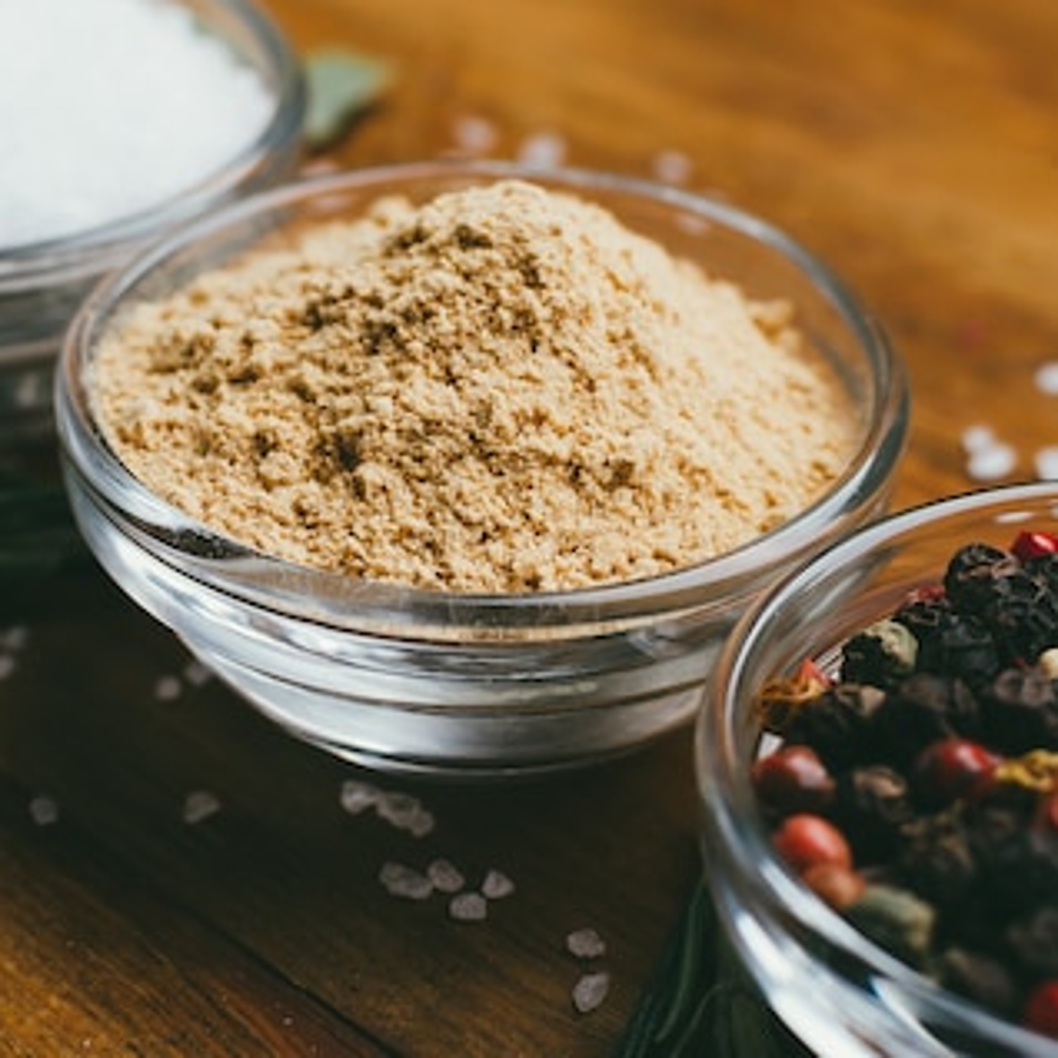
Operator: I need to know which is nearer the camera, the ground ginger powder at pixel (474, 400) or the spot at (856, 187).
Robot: the ground ginger powder at pixel (474, 400)
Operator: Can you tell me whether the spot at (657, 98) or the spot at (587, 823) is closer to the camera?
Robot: the spot at (587, 823)
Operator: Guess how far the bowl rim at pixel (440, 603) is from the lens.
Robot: ~10.6 inches
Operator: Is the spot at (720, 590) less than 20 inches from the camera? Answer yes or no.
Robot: yes
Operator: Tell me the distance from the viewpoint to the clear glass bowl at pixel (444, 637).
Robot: ~10.7 inches
